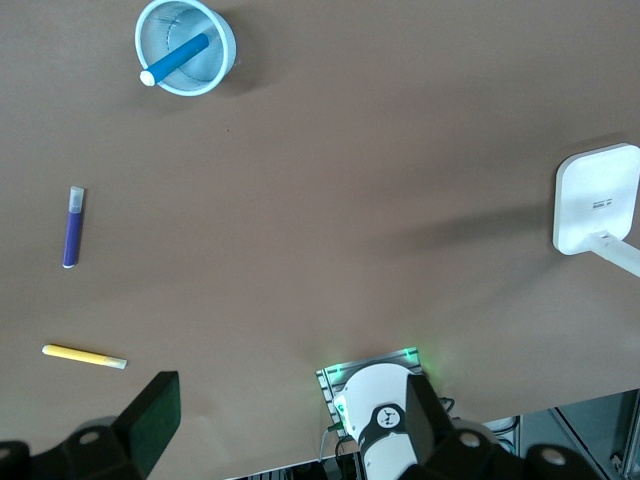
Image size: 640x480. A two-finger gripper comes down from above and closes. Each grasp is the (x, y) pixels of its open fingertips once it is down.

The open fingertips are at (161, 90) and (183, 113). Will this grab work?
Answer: No

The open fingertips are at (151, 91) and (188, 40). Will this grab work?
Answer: Yes

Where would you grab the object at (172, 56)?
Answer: [[142, 97], [181, 38]]

